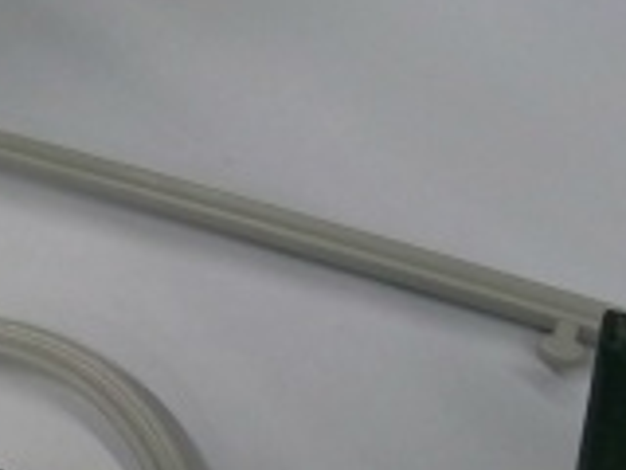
From the camera's viewpoint, the closer of point 287,115 and point 119,397 is point 119,397.
Comparing how far point 479,166 and point 201,48 are from the camera, the farther is point 201,48.
From the viewpoint of this photo, point 604,56 is eleven inches away.
The segment joining point 338,150 and point 119,397 has a length of four inches.
The depth of point 338,150 is ten inches.
A straight line from point 604,56 to point 201,48 would be five inches long.
